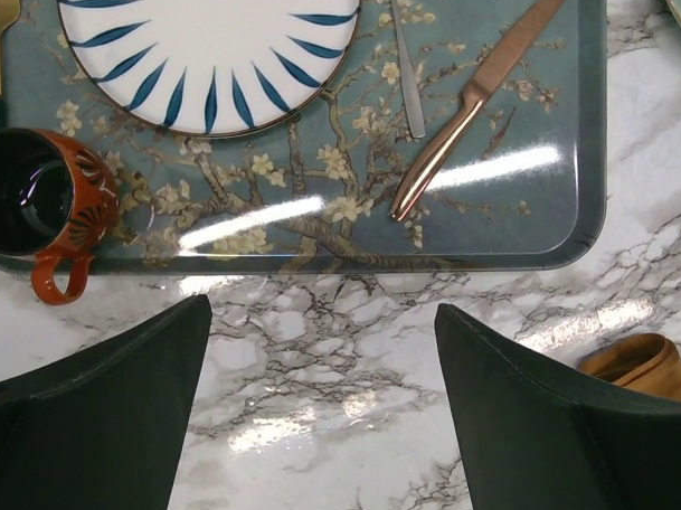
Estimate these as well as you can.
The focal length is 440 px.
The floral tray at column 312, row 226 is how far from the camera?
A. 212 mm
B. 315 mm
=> B
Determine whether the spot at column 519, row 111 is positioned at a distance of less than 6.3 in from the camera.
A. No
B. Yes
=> A
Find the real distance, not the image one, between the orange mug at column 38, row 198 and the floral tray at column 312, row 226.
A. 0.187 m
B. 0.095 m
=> A
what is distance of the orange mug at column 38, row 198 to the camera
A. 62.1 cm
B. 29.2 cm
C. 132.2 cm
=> B
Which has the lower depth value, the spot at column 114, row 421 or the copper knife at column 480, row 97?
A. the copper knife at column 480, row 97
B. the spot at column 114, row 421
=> B
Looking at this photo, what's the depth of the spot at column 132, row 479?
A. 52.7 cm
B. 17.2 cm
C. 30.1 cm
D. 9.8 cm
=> D
